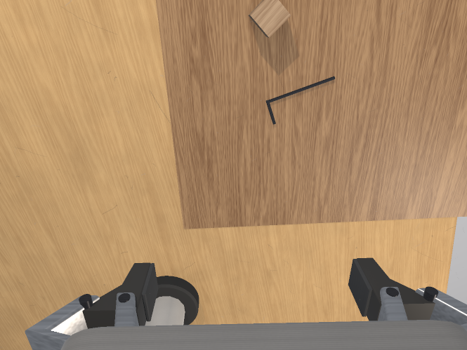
> Which ways, and how much each, should the gripper shift so its fingertips land on the cube?
A: 2.9 cm left, 10.2 cm up, 23.8 cm forward
B: 2.9 cm right, 10.2 cm down, 23.8 cm forward
C: 2.9 cm right, 10.2 cm up, 23.8 cm forward
D: 2.9 cm left, 10.2 cm down, 23.8 cm forward
C
> Horizontally speaking, is the hex key right of the tool tip?
A: No
B: Yes
B
> Give the two-axis move, ignoring depth, that centers the gripper on point 331,281.
A: 14.0 cm right, 24.5 cm up
B: 14.0 cm left, 24.5 cm down
C: 14.0 cm right, 24.5 cm down
D: 14.0 cm left, 24.5 cm up
C
> What's the distance from the claw tips to point 236,30?
A: 28.0 cm
B: 58.3 cm
C: 13.4 cm
D: 6.4 cm
A
